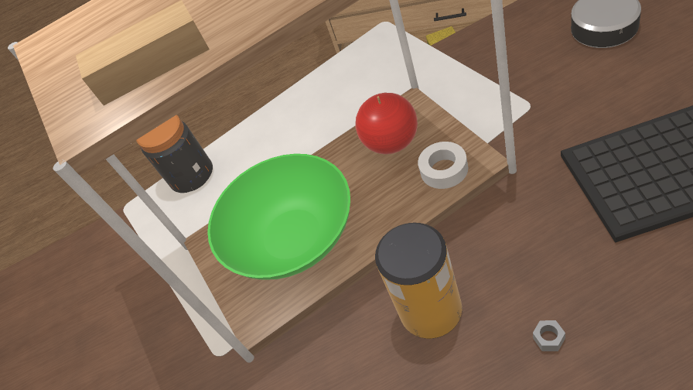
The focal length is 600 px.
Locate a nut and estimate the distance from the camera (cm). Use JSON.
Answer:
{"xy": [548, 327], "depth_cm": 58.8}

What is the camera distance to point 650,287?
1.944 feet

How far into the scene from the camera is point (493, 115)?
2.563 ft

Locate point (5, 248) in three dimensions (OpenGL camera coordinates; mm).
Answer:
(-1214, -189, -2155)

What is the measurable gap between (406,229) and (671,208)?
28.4 cm

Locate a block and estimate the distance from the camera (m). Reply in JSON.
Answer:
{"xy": [141, 53], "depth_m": 0.426}

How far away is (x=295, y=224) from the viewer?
2.411 ft

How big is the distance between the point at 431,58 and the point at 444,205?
0.279 m

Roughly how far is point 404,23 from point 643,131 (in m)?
1.471

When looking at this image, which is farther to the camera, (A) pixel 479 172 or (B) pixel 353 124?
(B) pixel 353 124

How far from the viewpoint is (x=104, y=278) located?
793 mm

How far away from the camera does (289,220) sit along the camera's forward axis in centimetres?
74.2

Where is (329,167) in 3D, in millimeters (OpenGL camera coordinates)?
(-20, 33, -717)

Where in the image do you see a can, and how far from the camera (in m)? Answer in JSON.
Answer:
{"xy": [605, 22], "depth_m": 0.781}

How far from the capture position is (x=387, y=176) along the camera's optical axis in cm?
74.8

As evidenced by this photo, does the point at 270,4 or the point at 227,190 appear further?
the point at 227,190

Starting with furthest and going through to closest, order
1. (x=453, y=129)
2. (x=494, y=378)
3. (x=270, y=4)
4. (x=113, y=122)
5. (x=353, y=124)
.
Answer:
1. (x=353, y=124)
2. (x=453, y=129)
3. (x=494, y=378)
4. (x=270, y=4)
5. (x=113, y=122)

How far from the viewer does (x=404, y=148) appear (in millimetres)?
749

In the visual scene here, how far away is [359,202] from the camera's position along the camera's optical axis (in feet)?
2.409

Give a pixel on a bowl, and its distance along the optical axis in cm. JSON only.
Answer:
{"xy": [279, 217], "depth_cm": 74.9}

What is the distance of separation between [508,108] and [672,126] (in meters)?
0.200
